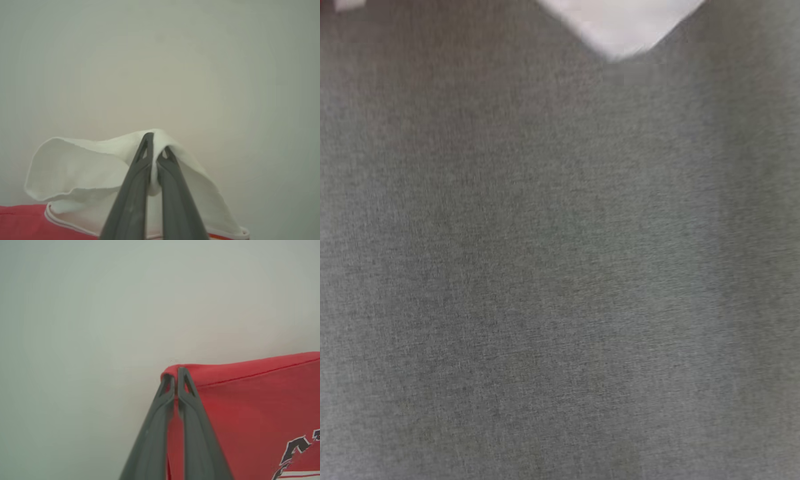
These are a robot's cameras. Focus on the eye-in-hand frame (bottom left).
estimated depth of the pale wall @ (61, 307) = 6.9 inches
closer one (the spot at (90, 346), the spot at (237, 315)) = the spot at (90, 346)
distance from camera to the spot at (80, 298) = 7.0 inches
farther of the spot at (68, 444) and the spot at (0, 258) = the spot at (68, 444)
